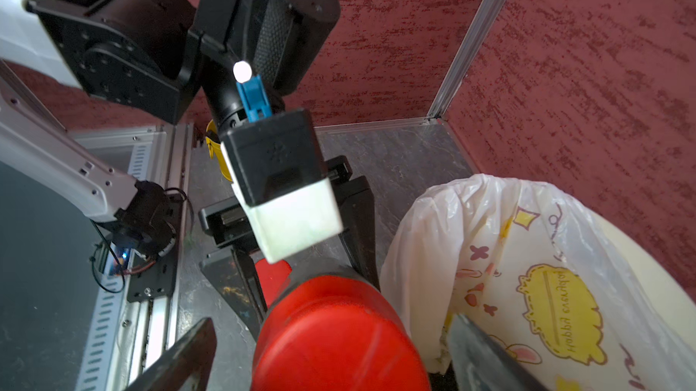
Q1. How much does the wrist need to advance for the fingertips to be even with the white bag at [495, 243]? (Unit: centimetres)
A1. 17.0 cm.

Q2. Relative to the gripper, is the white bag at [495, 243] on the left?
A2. No.

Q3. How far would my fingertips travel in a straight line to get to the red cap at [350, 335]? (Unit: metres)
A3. 0.016 m.

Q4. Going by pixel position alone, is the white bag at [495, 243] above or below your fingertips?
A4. Above.

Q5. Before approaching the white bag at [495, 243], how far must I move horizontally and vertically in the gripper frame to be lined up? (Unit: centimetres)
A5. Right by 18.3 cm, down by 9.1 cm.

